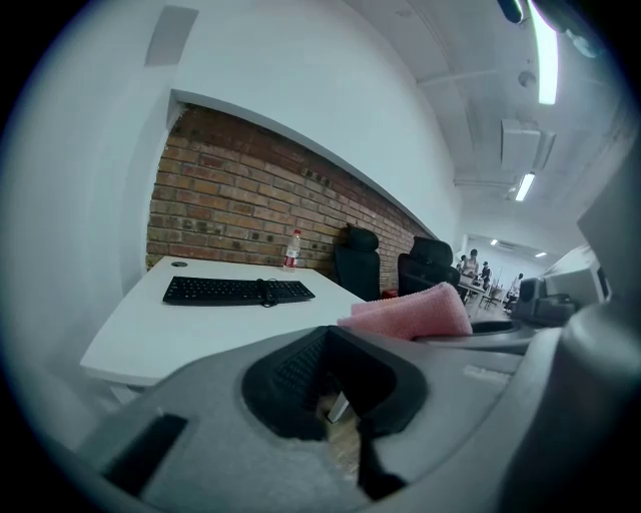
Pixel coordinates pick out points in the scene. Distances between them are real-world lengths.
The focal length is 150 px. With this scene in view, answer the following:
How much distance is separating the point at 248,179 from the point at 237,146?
173 millimetres

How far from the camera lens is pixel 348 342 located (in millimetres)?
85

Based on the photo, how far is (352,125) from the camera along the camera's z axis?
729 mm

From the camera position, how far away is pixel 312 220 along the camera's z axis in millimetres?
906

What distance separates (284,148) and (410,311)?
2.947 feet

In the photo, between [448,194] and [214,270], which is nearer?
[214,270]

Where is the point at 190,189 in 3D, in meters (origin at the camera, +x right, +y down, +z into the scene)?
(-0.582, -0.287, 0.507)

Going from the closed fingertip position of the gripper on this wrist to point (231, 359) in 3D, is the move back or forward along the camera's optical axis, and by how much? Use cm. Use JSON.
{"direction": "back", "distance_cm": 5.0}

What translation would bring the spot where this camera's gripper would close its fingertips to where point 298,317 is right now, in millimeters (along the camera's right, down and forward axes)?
(-79, 126, 305)

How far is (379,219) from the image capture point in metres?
1.282

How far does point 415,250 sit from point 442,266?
264mm

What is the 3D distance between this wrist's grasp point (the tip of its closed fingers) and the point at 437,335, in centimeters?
7.8

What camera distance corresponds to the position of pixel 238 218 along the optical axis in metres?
0.665

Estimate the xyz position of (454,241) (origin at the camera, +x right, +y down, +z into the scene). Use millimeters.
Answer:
(3124, -315, 2965)

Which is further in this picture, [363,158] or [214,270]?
[363,158]

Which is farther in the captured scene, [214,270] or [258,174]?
[258,174]

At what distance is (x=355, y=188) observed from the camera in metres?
1.040

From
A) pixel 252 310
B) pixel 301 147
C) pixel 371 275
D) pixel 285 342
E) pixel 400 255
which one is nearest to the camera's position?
pixel 285 342

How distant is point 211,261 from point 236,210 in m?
0.269

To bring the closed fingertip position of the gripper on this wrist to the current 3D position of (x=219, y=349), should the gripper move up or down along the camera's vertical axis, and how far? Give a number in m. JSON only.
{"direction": "down", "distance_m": 0.126}

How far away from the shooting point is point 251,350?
7.1 cm

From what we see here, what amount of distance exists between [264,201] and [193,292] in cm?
54.5

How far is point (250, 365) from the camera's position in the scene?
0.187 feet

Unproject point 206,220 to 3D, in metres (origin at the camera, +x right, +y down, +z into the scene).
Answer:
(-0.531, -0.156, 0.581)

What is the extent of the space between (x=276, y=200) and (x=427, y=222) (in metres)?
1.731

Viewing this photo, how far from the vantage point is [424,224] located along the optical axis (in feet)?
5.180

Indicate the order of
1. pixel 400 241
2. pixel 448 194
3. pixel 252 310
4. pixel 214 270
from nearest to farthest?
pixel 252 310 < pixel 214 270 < pixel 400 241 < pixel 448 194
